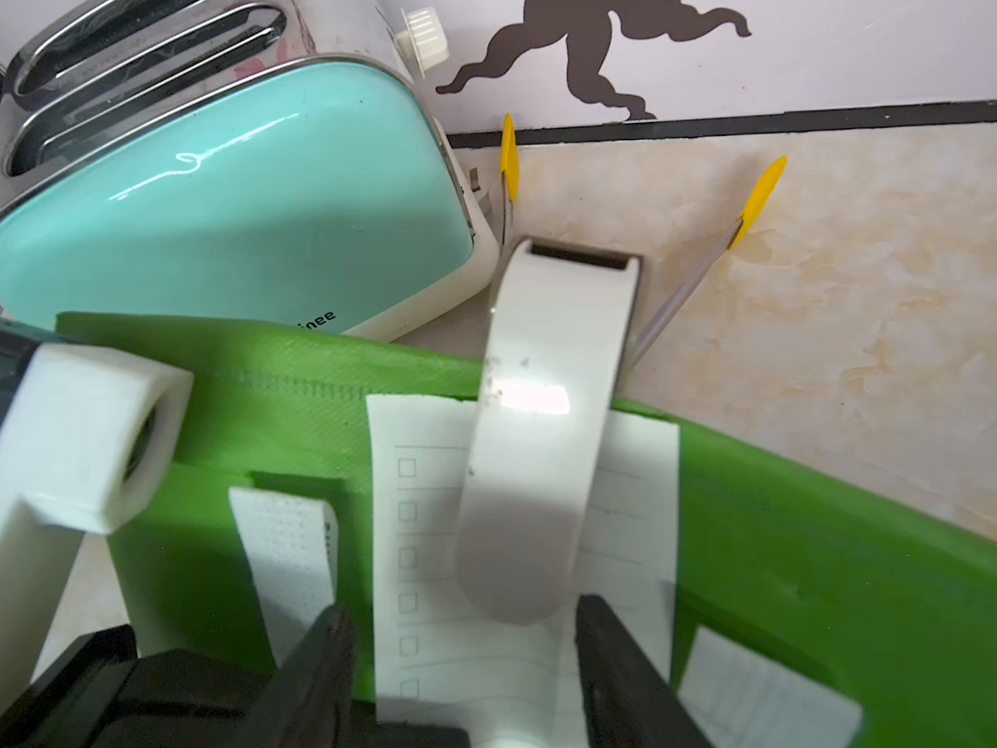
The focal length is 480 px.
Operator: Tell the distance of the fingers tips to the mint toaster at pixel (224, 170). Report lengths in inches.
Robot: about 8.6in
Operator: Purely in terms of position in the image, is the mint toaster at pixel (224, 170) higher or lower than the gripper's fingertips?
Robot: higher
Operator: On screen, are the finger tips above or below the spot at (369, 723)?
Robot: above
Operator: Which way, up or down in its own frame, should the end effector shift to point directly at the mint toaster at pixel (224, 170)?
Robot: up
